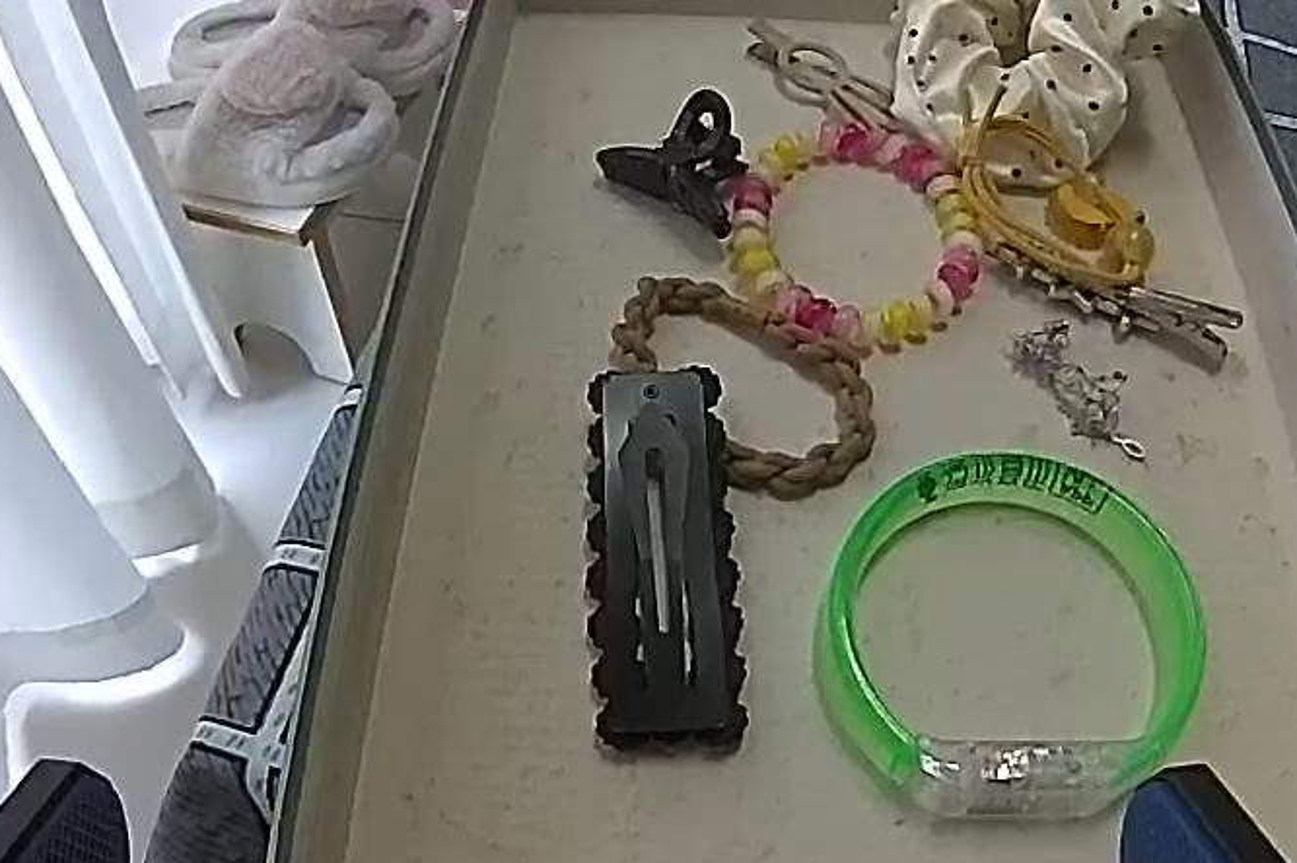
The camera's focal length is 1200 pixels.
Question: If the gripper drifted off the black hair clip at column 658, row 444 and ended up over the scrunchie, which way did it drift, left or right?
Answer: right

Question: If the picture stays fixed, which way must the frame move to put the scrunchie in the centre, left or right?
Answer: right

